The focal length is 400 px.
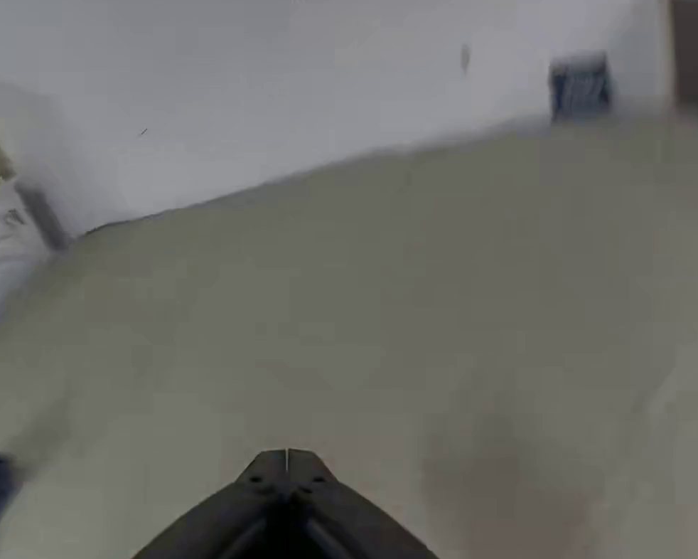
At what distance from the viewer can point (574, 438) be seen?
0.32 metres

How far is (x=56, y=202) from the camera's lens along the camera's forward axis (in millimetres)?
1300

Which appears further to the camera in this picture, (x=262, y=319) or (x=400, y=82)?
(x=400, y=82)

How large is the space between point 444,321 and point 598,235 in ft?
0.89

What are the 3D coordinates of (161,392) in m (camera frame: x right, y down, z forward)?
(-0.248, 0.154, 0.489)

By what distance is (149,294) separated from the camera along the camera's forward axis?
0.73m

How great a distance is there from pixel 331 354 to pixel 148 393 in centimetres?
25.9

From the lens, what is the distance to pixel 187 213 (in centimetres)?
111.7

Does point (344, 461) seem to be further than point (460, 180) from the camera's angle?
No

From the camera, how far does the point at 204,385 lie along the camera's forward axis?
483mm

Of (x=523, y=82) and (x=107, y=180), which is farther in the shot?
(x=107, y=180)

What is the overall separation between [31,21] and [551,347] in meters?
1.63

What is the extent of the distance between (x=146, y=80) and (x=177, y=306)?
2.606 ft

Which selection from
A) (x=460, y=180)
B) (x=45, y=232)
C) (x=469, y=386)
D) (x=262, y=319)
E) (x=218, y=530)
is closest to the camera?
(x=218, y=530)

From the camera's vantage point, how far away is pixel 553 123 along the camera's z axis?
0.92 meters

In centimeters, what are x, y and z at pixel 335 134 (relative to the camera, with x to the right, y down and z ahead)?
(-3.0, -40.1, 107.7)

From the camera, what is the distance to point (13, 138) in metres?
1.14

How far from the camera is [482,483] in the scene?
1.017 feet

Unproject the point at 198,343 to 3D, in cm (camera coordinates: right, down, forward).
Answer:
(-21.9, 9.5, 56.1)

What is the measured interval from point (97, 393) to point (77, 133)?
1075 millimetres

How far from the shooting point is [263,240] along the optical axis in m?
0.80

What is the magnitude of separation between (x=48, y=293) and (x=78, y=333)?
38.8 centimetres

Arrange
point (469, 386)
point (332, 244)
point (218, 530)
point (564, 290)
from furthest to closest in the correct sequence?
1. point (332, 244)
2. point (564, 290)
3. point (469, 386)
4. point (218, 530)
